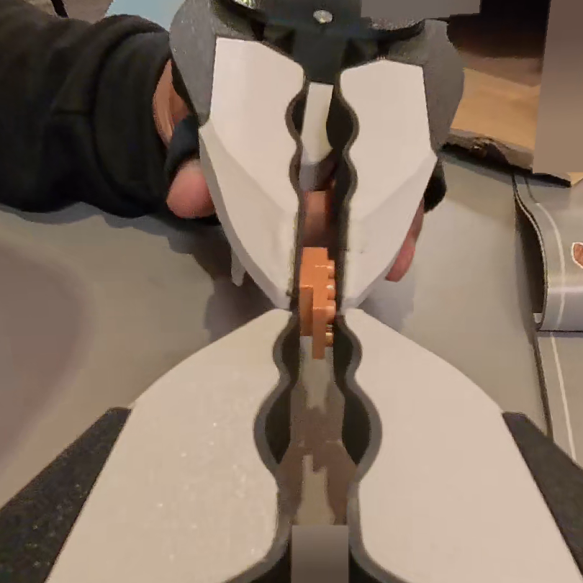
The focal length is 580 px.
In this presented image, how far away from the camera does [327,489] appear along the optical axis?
20.2cm

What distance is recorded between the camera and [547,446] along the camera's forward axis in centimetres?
8.5

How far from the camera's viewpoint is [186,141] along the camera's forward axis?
0.616 feet

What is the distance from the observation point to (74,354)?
0.27m

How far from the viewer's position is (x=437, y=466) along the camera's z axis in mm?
82

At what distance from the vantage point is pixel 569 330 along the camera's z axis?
23.0 cm

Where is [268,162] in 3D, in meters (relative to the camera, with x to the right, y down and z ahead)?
(-0.005, -0.032, 0.155)

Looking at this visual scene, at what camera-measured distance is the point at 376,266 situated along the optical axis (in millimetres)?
146

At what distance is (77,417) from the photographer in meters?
0.24

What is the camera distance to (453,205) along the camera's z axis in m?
0.32
